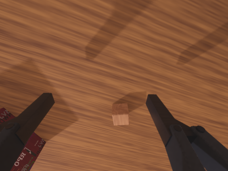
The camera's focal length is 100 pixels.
the cube at pixel (120, 114) → point (97, 163) length (inches) = 8.4
the cube at pixel (120, 114) depth estimate (inches) = 5.3
point (196, 123) range from camera (inches) = 6.9
point (65, 107) to point (56, 48) depth separation (inches) = 1.8
